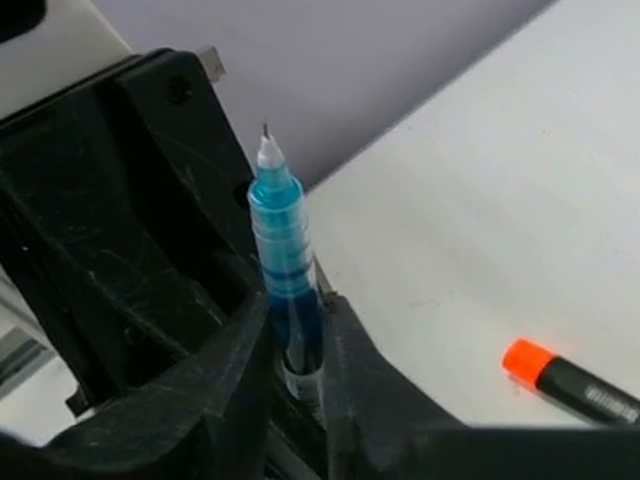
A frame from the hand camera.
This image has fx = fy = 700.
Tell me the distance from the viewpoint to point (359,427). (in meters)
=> 0.080
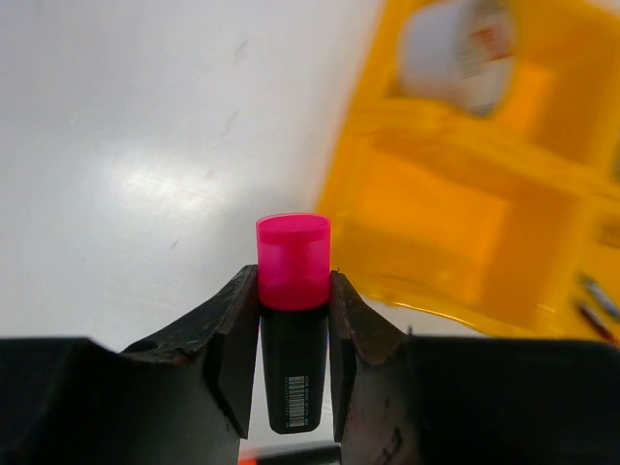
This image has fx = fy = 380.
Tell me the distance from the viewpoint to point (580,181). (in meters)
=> 0.265
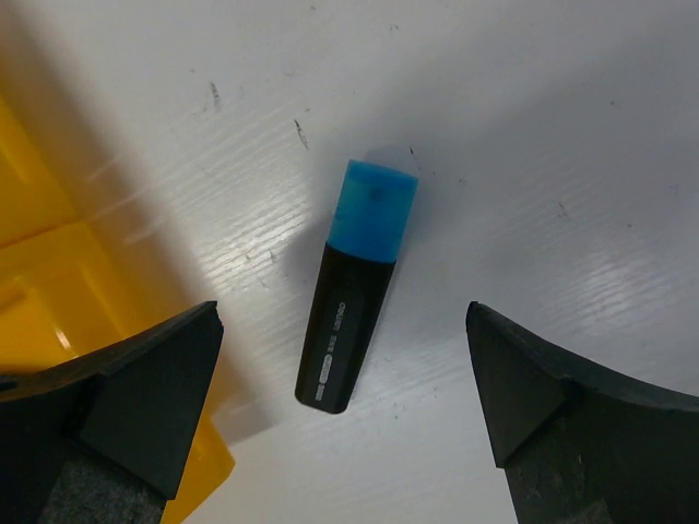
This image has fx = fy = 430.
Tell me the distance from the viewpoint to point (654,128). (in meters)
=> 0.144
